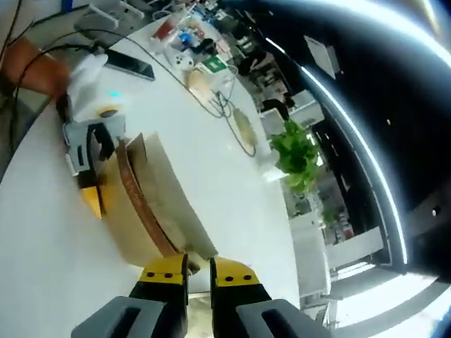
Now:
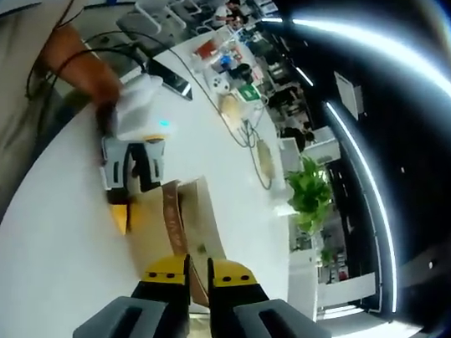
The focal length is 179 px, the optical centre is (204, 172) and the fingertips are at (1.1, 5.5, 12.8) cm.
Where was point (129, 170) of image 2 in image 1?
[94, 153]
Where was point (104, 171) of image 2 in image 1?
[69, 158]
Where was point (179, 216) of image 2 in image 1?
[133, 175]
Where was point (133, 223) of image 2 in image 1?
[106, 205]
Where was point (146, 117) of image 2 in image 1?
[95, 93]
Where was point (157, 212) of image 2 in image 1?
[118, 182]
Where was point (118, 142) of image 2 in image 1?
[76, 125]
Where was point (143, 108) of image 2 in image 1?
[91, 85]
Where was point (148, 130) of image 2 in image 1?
[99, 104]
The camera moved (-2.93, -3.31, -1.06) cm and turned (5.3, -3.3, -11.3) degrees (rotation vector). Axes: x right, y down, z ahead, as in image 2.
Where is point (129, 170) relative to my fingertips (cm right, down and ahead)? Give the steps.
Match in image 1: (94, 153)
Lens distortion: too large to triangulate
Estimated depth: about 26.4 cm
Right of the camera: about -11.9 cm
Down from the camera: about -0.3 cm
Offset = (right, down, depth) - fingertips = (-11.9, -0.3, 26.4) - (1.1, 5.5, 12.8) = (-13.0, -5.8, 13.6) cm
Between the fingers? no
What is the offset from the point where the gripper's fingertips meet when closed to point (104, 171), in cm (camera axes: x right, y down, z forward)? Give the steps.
Match in image 1: (69, 158)
Lens distortion: too large to triangulate
Estimated depth: about 19.8 cm
Right of the camera: about -12.6 cm
Down from the camera: about 0.0 cm
Offset = (right, down, depth) - fingertips = (-12.6, 0.0, 19.8) - (1.1, 5.5, 12.8) = (-13.7, -5.5, 7.0) cm
Between the fingers? no
